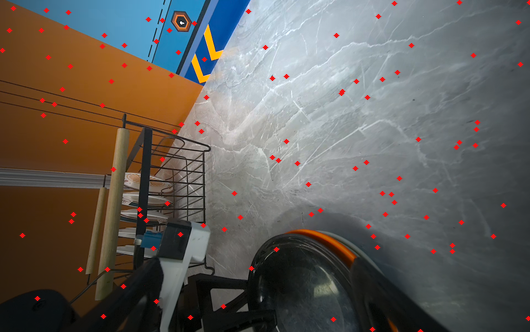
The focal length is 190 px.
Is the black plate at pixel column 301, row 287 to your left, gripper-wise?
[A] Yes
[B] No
[B] No
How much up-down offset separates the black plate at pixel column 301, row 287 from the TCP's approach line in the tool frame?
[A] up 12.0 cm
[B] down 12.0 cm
[B] down 12.0 cm
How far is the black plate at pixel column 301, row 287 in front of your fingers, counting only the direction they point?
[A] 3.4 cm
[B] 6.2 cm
[B] 6.2 cm
